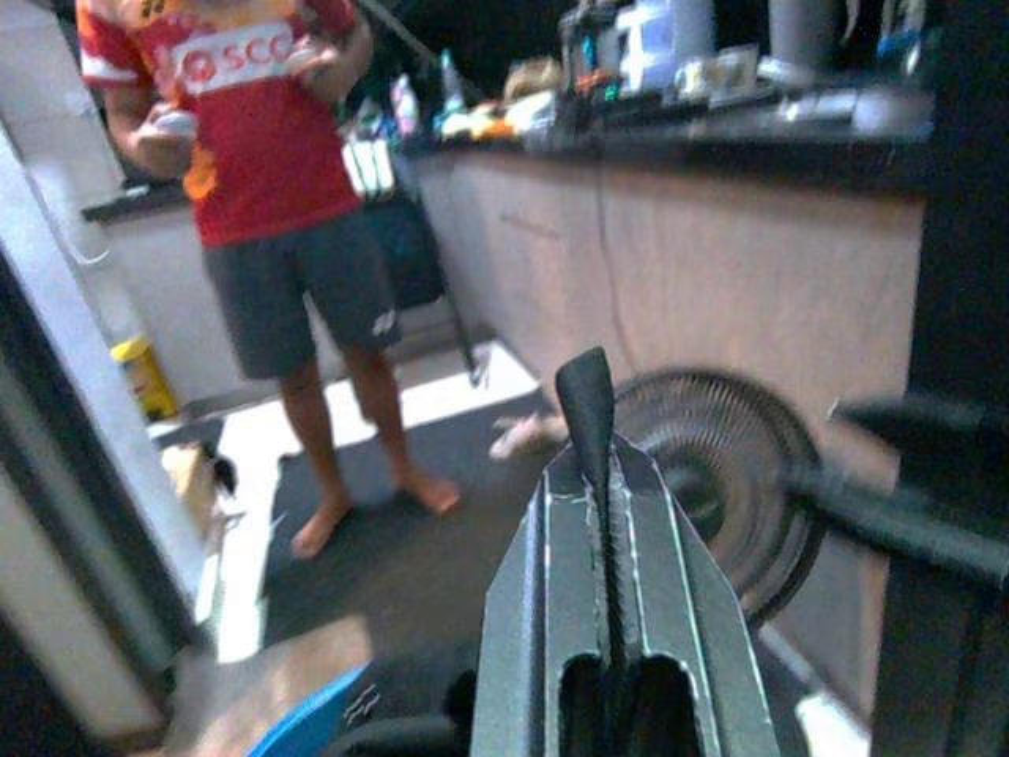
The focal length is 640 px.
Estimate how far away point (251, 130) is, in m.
1.15
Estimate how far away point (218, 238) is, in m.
1.23
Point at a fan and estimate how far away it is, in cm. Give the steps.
Pixel: (722, 440)
Edge pixels: (671, 371), (808, 569)
Apparent size = sqrt((808 - 671)**2 + (569 - 371)**2) = 241 px
True size ~ 29.0 cm
Distance from the camera = focal length * true size / apparent size = 640 * 29.0 / 241 = 77.0 cm
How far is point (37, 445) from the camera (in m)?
0.94
